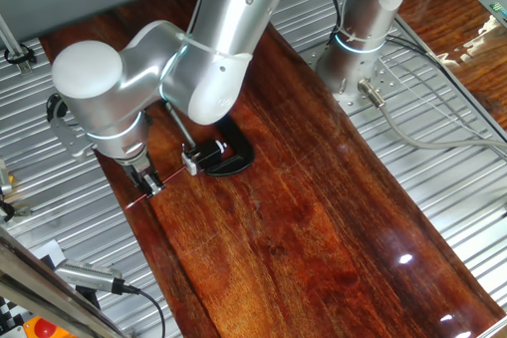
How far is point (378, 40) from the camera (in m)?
1.052
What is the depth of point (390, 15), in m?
0.993
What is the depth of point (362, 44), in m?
1.056
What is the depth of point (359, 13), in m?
0.991
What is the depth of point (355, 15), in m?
1.001
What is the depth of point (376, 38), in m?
1.042
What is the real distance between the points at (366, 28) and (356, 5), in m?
0.057
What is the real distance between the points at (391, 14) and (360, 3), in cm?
7.8
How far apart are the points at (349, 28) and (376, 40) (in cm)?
7.0
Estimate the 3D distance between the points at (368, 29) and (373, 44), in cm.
5.5
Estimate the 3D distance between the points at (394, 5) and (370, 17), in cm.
5.4
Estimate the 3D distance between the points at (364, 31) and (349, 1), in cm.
7.3
